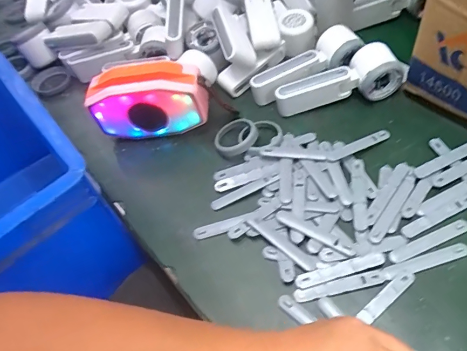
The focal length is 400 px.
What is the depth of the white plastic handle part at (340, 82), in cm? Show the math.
Opposite edges: (282, 116), (398, 59)
Actual size ≈ 17.6 cm
Apparent size = sqrt((398 - 282)^2 + (116 - 59)^2) = 129 px
Distance from the camera = focal length * actual size / apparent size = 400 * 17.6 / 129 = 54.6 cm
